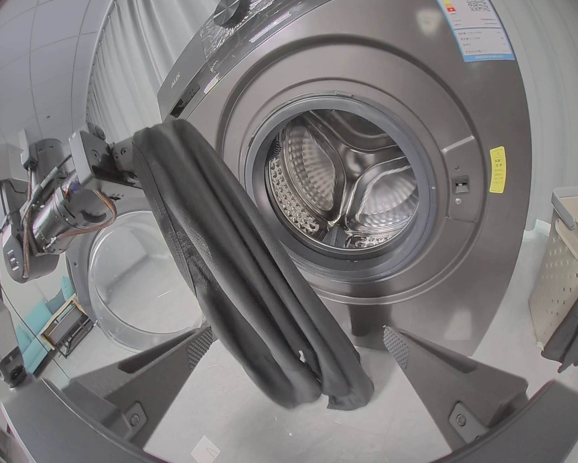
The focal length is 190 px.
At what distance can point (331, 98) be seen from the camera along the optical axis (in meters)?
0.197

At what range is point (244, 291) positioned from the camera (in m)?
0.174

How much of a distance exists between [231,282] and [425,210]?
0.254 m

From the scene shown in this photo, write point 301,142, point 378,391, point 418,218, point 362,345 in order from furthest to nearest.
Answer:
1. point 301,142
2. point 362,345
3. point 378,391
4. point 418,218

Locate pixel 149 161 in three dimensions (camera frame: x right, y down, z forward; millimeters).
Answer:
(-123, -62, 135)

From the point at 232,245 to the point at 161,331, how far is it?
1.329 feet

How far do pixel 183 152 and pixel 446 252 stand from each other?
0.351 metres

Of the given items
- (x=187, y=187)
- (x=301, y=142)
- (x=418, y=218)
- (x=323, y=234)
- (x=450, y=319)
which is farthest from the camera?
(x=323, y=234)

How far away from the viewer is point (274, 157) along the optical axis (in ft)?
1.176

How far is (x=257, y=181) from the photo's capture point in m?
0.360

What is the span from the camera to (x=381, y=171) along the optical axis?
0.476 meters

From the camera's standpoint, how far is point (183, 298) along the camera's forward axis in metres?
0.391

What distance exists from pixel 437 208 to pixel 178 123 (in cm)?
31.4

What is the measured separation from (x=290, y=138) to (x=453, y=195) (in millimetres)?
503

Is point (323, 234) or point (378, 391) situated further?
point (323, 234)

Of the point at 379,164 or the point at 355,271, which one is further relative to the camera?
the point at 379,164

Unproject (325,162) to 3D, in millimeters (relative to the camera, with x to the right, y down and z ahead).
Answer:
(113, -217, 555)

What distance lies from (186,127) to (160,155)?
0.123 feet

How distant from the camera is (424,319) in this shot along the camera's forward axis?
0.986 feet

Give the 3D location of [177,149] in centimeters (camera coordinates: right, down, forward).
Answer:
(-9.9, -7.2, 14.3)

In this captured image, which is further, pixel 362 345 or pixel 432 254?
pixel 362 345

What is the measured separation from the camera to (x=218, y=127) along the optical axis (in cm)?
30.1

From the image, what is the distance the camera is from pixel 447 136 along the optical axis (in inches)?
6.13
